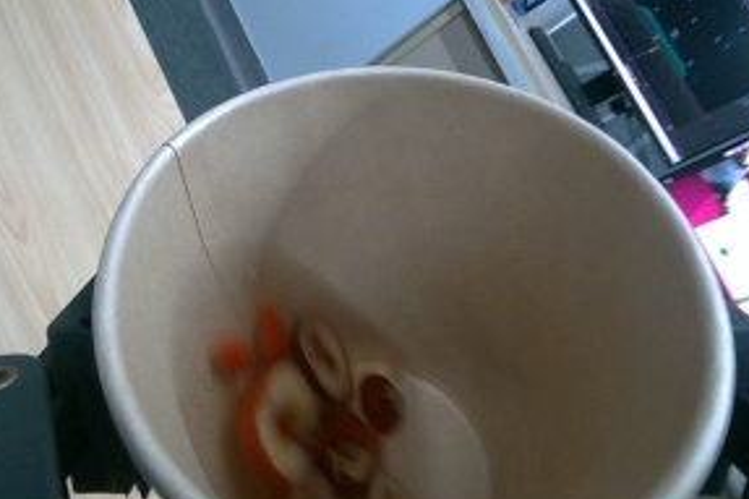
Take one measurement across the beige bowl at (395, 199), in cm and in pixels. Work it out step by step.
Actual size ~ 7.7 cm
Edges: (97, 298), (721, 304)
Size in the image = sqrt((721 - 97)**2 + (304 - 298)**2) = 624 px
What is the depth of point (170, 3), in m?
1.655
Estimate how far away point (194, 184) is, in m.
0.088
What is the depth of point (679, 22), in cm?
151.5
